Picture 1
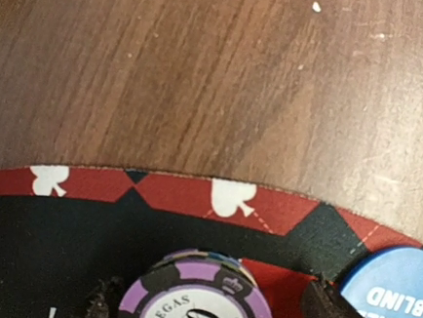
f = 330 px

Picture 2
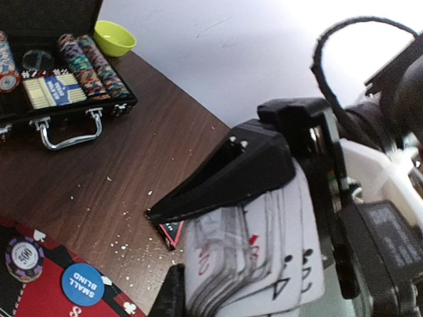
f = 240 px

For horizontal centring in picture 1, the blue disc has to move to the left.
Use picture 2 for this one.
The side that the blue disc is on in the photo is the left.
